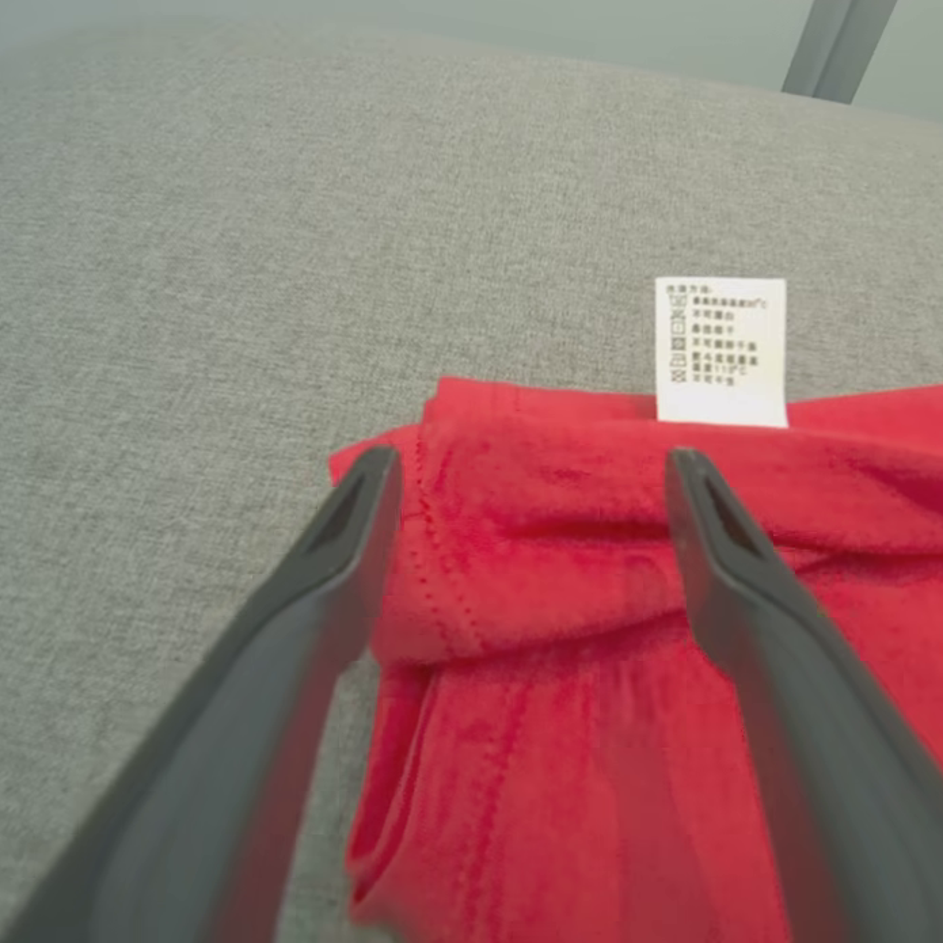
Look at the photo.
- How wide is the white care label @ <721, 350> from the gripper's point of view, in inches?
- 1.0 inches
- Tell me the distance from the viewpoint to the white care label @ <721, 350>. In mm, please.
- 129 millimeters
